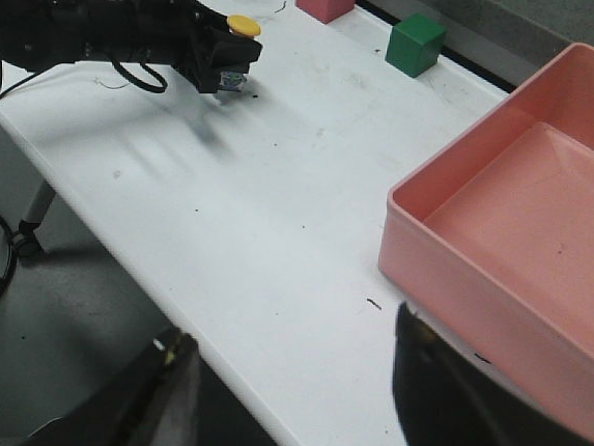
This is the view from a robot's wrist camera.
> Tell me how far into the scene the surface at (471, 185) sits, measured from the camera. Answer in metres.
0.543
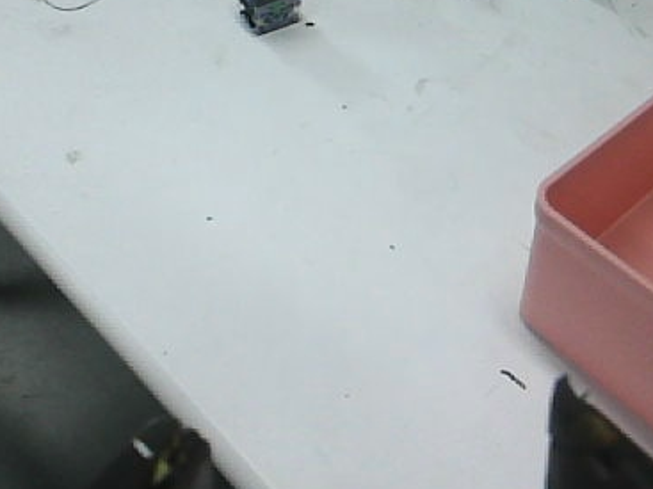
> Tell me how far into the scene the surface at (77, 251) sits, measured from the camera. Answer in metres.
0.497
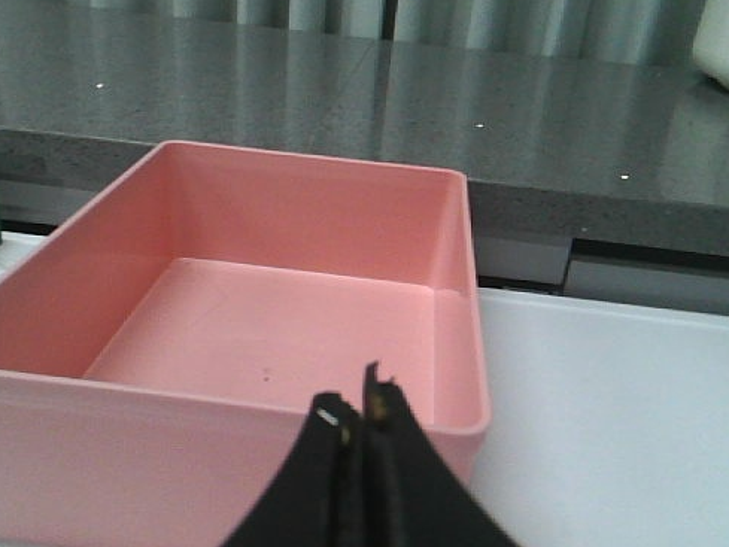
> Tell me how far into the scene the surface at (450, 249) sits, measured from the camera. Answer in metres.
0.538
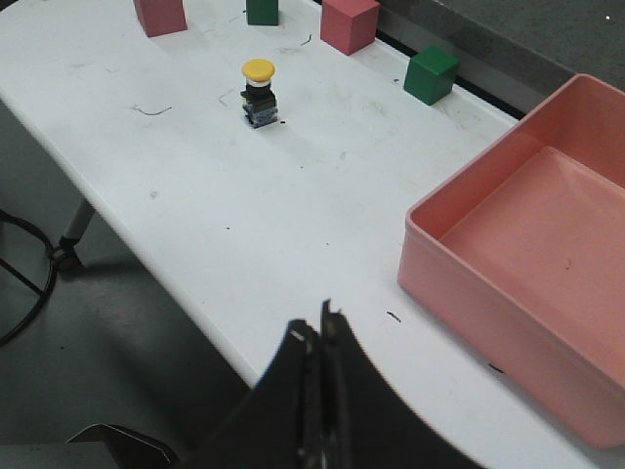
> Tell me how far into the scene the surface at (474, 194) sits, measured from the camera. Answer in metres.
0.508
